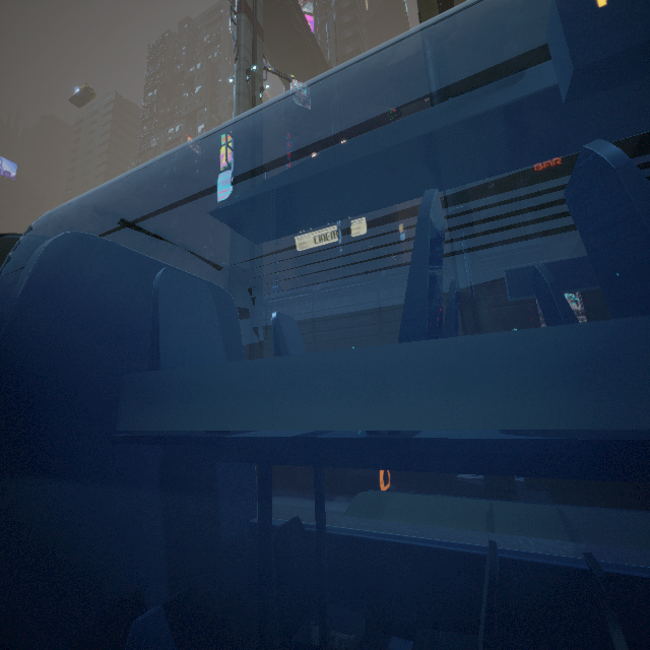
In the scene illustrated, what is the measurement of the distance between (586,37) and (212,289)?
3.40 meters

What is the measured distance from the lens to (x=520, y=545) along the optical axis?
7.98 m

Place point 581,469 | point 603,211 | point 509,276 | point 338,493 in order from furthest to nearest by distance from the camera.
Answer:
point 338,493 > point 509,276 > point 581,469 > point 603,211

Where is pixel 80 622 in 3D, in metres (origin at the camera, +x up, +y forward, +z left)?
(-1.93, 2.11, 1.59)

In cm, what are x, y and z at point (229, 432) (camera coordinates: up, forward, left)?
(-58, 175, 52)

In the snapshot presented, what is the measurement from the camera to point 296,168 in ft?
7.57

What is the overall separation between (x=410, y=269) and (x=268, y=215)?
176 cm

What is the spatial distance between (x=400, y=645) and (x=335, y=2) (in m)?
69.7

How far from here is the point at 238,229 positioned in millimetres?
2830

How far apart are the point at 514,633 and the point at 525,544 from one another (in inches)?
282

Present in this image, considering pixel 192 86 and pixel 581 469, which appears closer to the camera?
pixel 581 469

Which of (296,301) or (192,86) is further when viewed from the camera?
(192,86)

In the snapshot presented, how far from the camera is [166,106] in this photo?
7125cm

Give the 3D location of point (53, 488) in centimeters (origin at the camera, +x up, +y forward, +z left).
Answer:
(-104, 208, 174)

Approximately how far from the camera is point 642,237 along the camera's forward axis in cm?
98

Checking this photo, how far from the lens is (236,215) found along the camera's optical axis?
2.63 m

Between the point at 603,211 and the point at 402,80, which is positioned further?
the point at 402,80

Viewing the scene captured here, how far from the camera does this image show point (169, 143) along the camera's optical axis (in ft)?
209

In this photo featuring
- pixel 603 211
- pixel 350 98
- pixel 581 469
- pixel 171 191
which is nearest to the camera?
pixel 603 211

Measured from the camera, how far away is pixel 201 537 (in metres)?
3.04

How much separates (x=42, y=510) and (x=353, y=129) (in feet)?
176

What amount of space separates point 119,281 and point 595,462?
3.19 meters

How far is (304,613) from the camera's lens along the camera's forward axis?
2.54m
